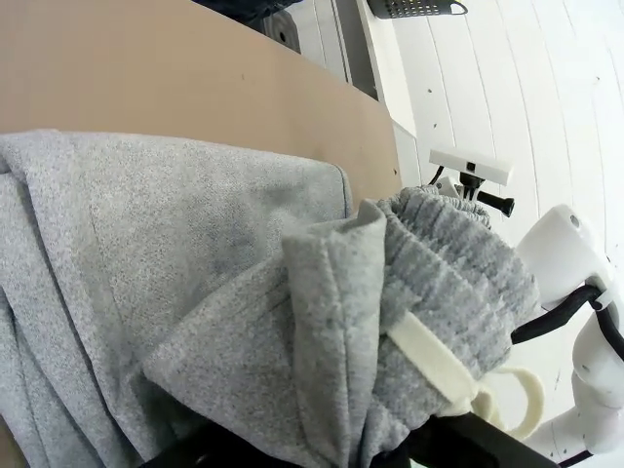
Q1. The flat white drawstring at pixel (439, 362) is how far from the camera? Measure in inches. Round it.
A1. 3 inches

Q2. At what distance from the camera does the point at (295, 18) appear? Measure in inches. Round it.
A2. 64 inches

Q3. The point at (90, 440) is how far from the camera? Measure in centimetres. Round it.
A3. 9 centimetres

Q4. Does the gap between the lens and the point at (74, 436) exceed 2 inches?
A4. yes

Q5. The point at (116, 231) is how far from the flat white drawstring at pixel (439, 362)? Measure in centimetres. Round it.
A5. 12 centimetres

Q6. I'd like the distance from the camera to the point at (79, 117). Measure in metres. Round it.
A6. 0.10 metres

